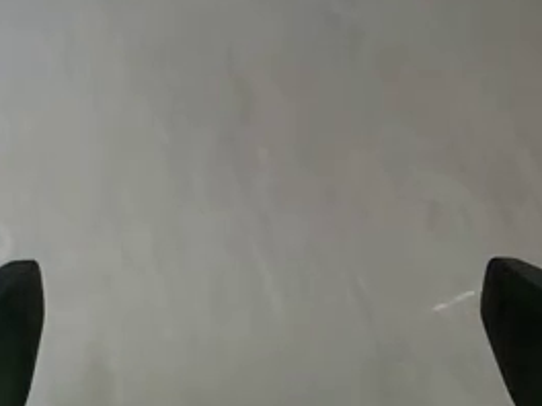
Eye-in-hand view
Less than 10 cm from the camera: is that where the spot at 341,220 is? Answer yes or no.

no

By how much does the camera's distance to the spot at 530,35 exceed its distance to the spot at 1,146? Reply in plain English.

In this image, the spot at 530,35 is behind the spot at 1,146 by roughly 7.1 cm.

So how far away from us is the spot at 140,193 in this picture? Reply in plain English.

The spot at 140,193 sits 21.9 cm from the camera.

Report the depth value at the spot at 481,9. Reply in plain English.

Relative to the camera, the spot at 481,9 sits at a depth of 28.9 cm.

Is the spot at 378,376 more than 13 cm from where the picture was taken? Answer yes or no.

yes

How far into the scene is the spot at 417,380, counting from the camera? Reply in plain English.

By my estimate, the spot at 417,380 is 21.2 cm from the camera.

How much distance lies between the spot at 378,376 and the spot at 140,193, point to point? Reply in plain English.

The spot at 378,376 and the spot at 140,193 are 9.5 cm apart.

